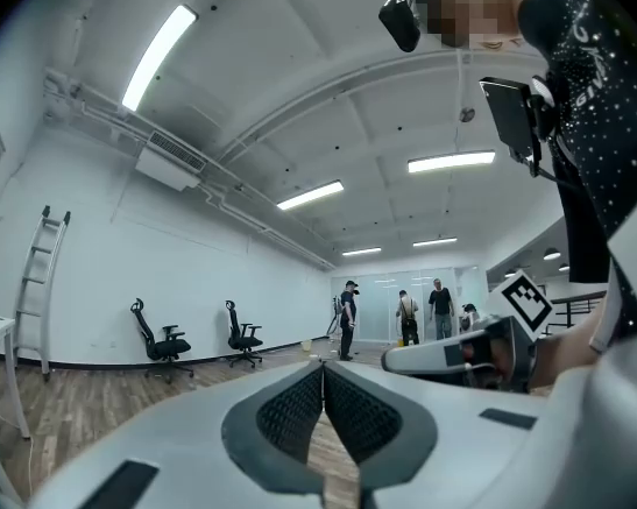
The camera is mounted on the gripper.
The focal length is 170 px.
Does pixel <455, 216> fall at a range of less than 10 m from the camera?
Yes
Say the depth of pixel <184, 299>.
2.58 m
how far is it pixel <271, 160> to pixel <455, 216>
5.40 m
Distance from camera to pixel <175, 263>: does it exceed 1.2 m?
Yes
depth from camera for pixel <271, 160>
3.18 m
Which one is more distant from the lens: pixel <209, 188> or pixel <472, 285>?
Pixel <472, 285>
